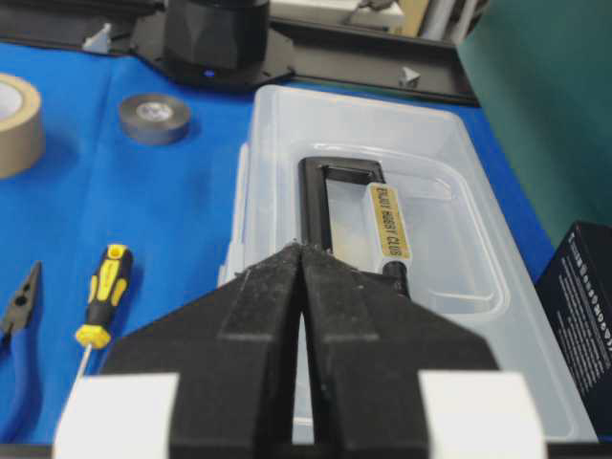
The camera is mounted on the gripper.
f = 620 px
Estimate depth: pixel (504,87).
About 71.3 centimetres.
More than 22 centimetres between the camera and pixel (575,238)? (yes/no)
yes
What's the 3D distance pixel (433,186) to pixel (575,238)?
Best guess: 12.1 centimetres.
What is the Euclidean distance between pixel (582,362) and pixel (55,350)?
Somewhere around 34.8 centimetres.
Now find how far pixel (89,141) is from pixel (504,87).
It comes to 45.8 centimetres.
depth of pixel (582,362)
Pixel (582,362) sits about 41.8 centimetres away.
